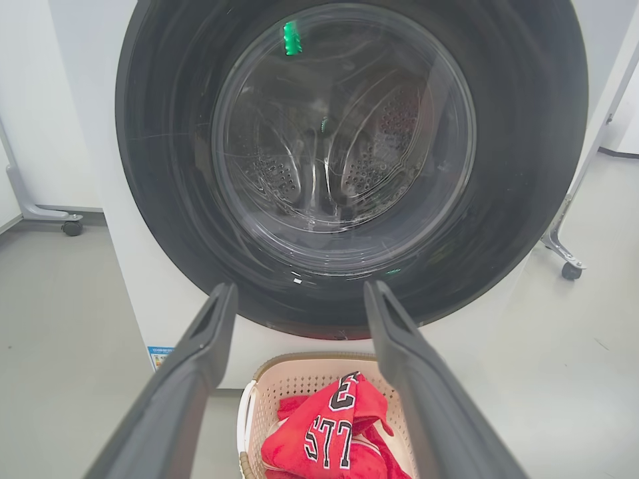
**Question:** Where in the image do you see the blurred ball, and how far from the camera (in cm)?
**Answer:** No blurred ball in view.

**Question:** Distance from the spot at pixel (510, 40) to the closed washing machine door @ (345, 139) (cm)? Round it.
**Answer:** 19

